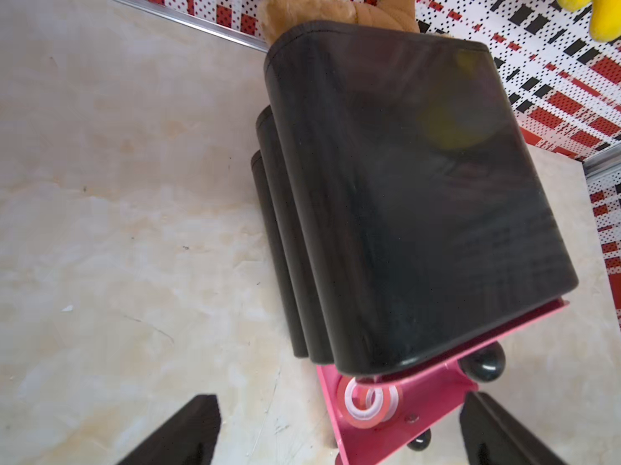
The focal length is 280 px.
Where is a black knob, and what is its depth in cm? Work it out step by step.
Location: (481, 365)
Edge pixels: (465, 375), (505, 355)
Apparent size = √((505 - 465)² + (375 - 355)²) = 45 px
True size ≈ 2.8 cm
Depth = focal length × true size / apparent size = 280 × 2.8 / 45 = 17.4 cm
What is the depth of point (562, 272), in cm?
19.3
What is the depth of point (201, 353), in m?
0.27
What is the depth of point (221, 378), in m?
0.27
